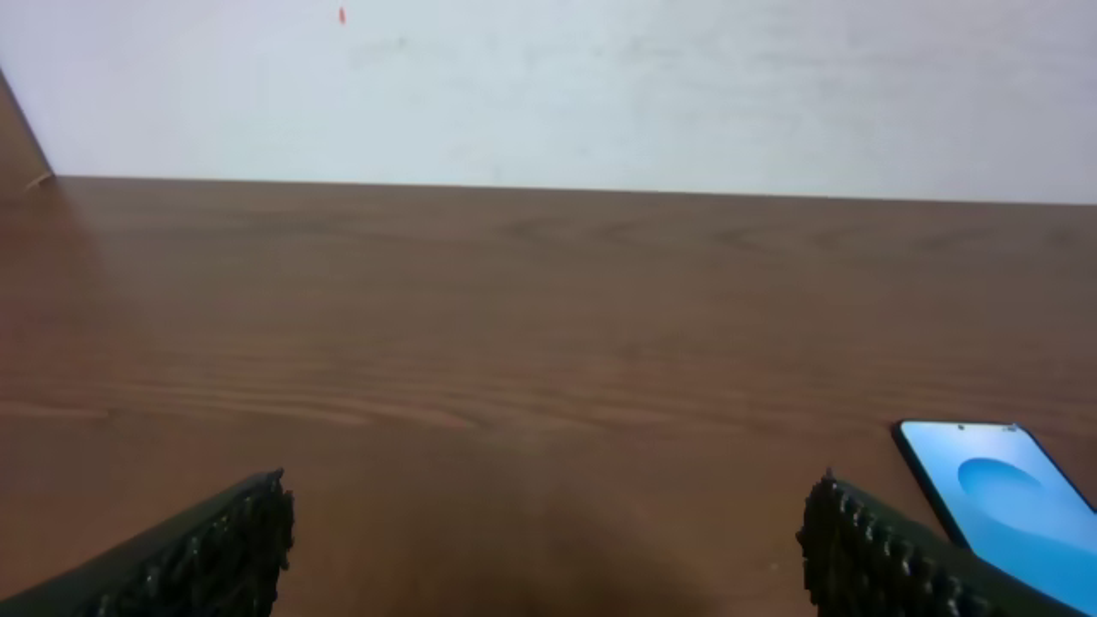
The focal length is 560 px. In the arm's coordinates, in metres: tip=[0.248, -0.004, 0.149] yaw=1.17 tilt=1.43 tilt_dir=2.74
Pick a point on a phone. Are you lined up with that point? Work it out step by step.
Phone: pixel (1015, 513)
Spot straight below the gripper: below the picture
Gap right in the picture ≈ 0.237 m
Gap up in the picture ≈ 0.113 m
Picture right, in the arm's axes = (cos(yaw), sin(yaw)) = (cos(1.17), sin(1.17)) = (0.390, 0.921)
Picture up, in the arm's axes = (-sin(yaw), cos(yaw)) = (-0.921, 0.390)
Move = gap right * picture right + gap up * picture up = 0.237 * (0.390, 0.921) + 0.113 * (-0.921, 0.390) = (-0.012, 0.262) m
New position = tip + move = (0.248, -0.004) + (-0.012, 0.262) = (0.236, 0.258) m
Length of the move = sqrt((-0.012)^2 + 0.262^2) = 0.262 m
Lined up (within 0.02 m)? 0.262 >= 0.02, so no
